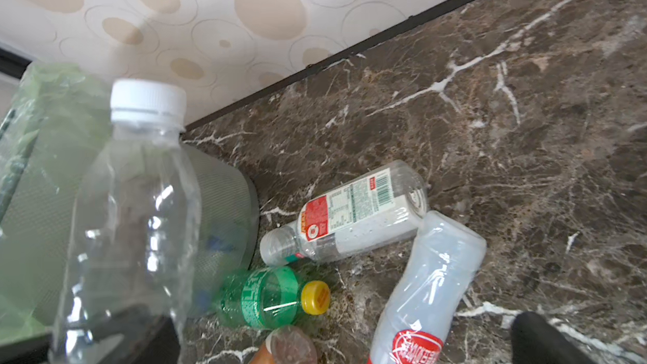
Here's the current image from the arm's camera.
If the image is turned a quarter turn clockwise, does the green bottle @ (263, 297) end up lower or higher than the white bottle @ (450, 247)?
higher
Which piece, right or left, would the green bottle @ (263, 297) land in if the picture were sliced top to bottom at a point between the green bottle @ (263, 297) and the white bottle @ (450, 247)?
left
